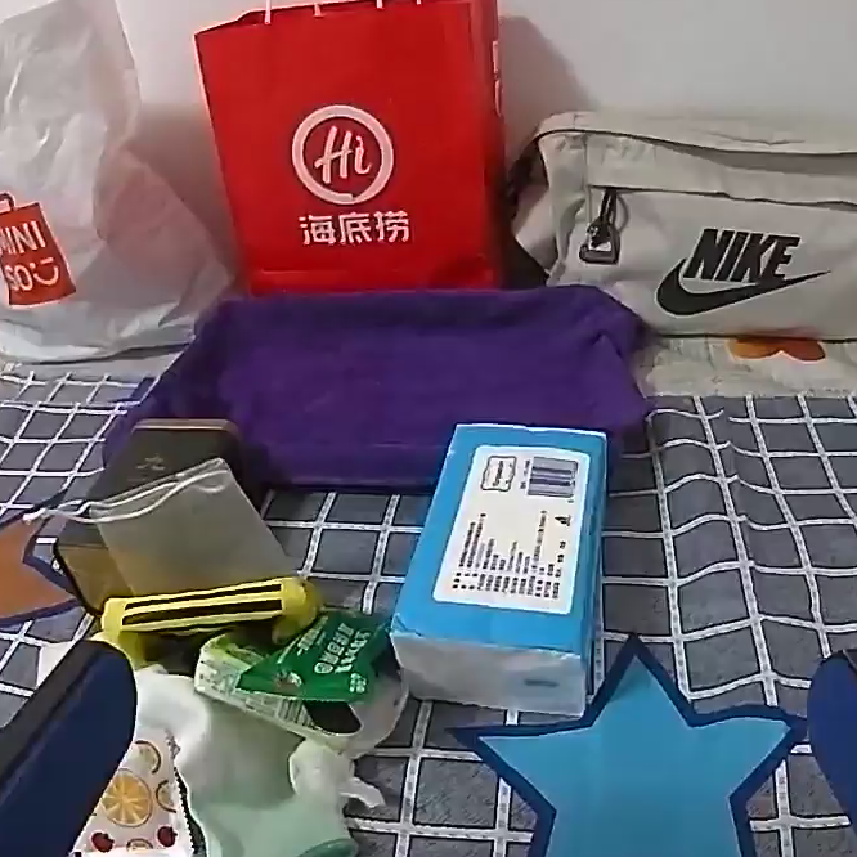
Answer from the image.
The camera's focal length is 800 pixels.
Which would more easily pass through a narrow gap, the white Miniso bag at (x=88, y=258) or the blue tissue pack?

the blue tissue pack

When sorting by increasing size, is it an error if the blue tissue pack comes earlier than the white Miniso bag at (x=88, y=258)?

no

